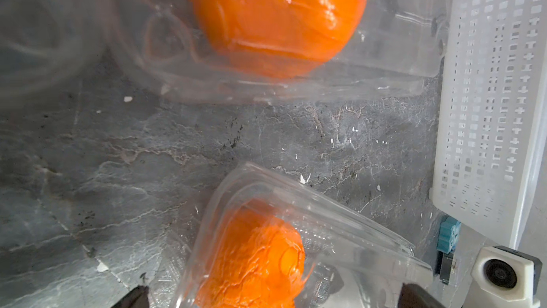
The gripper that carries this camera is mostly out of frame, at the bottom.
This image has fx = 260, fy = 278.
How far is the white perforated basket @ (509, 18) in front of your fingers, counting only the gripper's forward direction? 24.3 cm
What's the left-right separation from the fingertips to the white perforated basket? right by 24.8 cm
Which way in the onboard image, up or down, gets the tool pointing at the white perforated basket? up
